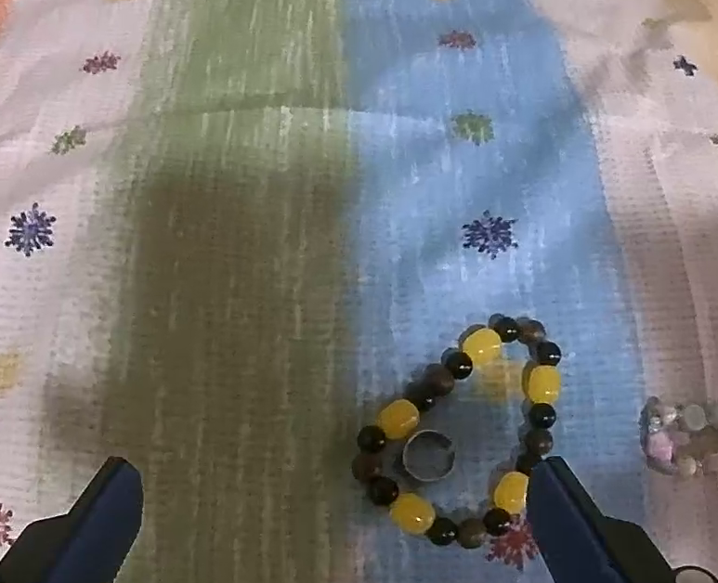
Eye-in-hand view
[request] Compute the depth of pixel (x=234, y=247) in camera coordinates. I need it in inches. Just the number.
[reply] 8.4
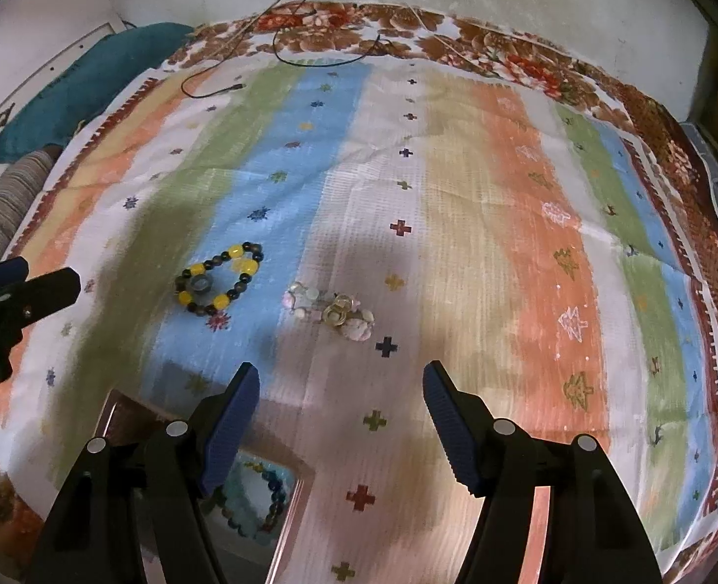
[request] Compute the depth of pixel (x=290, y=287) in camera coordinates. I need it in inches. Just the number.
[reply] 9.9
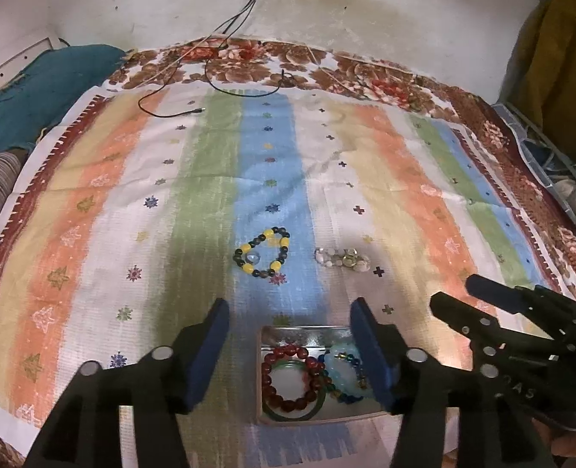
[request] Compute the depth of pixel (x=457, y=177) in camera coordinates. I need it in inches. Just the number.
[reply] 22.8
